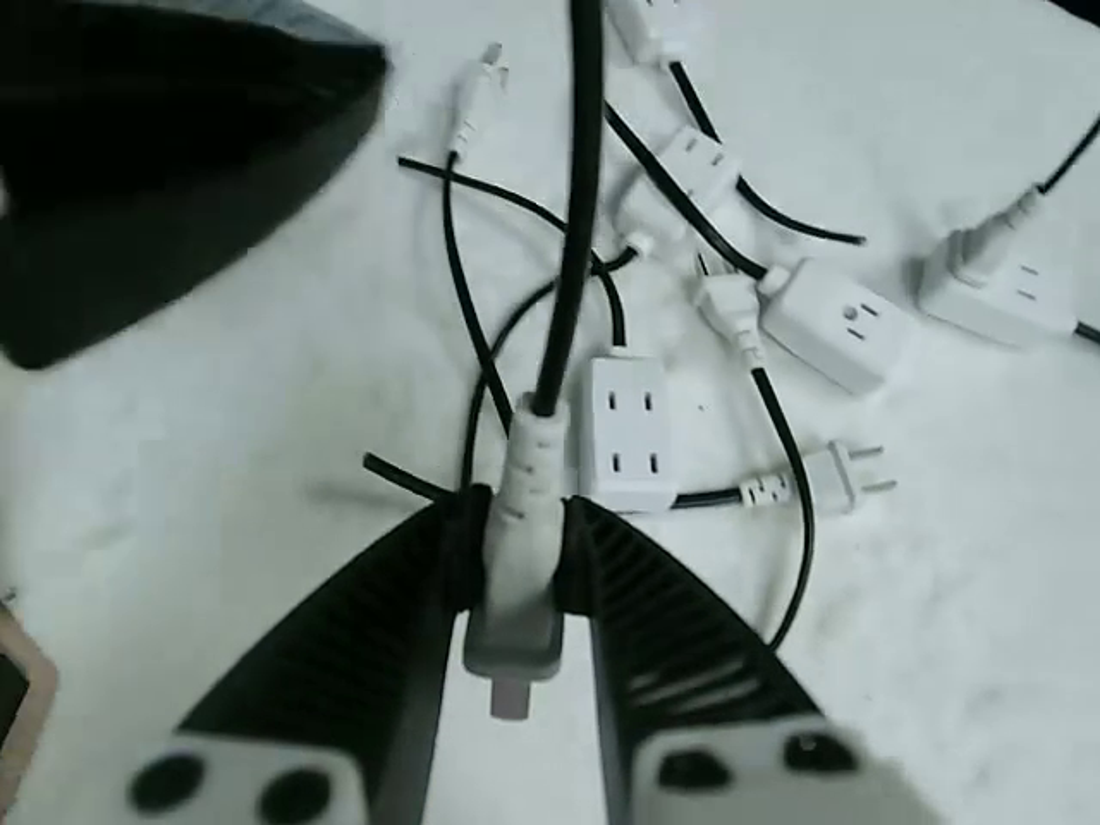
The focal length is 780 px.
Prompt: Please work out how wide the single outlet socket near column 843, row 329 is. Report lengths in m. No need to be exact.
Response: 0.05 m

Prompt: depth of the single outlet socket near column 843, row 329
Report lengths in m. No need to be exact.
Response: 0.27 m

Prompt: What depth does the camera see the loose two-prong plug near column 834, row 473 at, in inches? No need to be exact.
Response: 10 in

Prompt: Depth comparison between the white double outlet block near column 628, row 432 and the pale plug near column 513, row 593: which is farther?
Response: The white double outlet block

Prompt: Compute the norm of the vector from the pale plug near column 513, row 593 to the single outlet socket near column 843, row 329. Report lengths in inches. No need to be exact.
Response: 8 in

